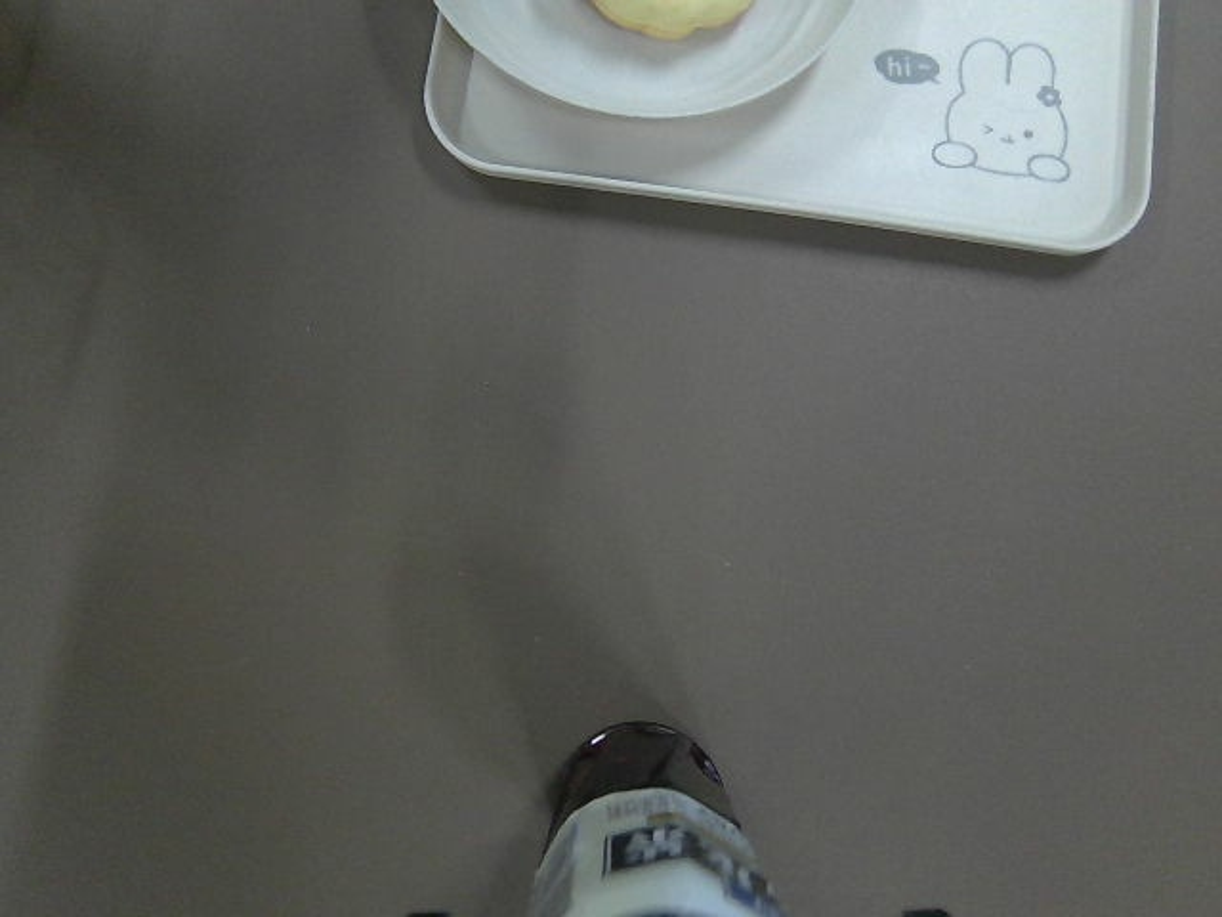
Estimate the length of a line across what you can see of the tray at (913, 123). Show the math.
Actual size ≈ 31.3 cm
Opposite edges: (432, 127), (1152, 127)
Apparent size = 1152 − 432 = 720 px
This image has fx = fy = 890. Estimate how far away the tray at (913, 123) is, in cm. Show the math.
Distance from the camera = focal length × actual size ÷ apparent size = 890 × 31.3 ÷ 720 = 38.7 cm
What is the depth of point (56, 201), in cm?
37.8
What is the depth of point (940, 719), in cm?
35.3
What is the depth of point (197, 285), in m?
0.374
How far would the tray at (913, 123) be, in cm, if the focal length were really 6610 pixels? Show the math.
Distance from the camera = focal length × actual size ÷ apparent size = 6610 × 31.3 ÷ 720 = 287.4 cm
